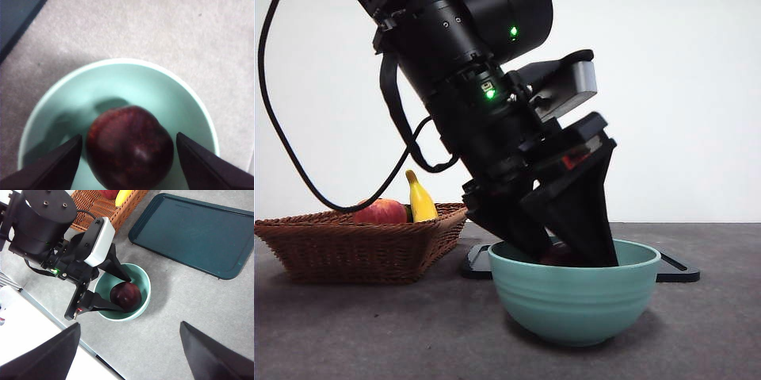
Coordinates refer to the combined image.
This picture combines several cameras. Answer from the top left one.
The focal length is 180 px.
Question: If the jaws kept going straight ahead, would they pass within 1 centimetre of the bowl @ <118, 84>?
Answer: No.

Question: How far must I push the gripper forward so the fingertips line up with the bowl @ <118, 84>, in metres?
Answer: Approx. 0.041 metres.

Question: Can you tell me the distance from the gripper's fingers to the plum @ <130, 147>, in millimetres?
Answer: Approx. 19 millimetres.

